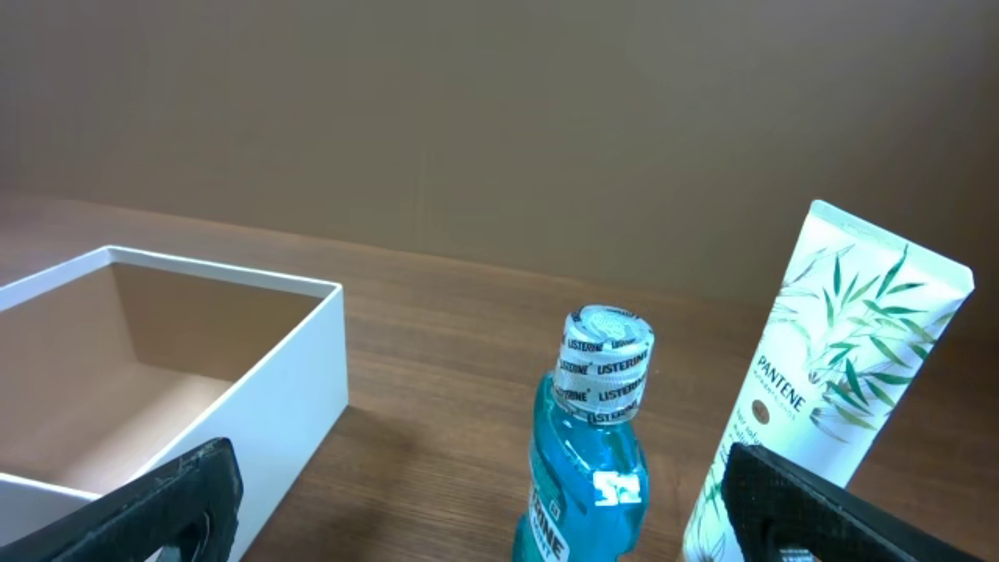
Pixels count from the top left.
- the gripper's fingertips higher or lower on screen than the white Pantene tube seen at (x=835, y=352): lower
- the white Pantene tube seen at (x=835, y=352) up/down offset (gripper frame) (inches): down by 1.2
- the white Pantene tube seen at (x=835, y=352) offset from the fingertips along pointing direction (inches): 3.5
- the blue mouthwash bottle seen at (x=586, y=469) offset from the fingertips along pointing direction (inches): 2.3
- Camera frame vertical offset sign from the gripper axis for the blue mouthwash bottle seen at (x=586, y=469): down
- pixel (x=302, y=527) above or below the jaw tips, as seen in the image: below
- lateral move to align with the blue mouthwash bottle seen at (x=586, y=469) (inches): right by 1.2
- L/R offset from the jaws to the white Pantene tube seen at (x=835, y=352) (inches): right by 5.0
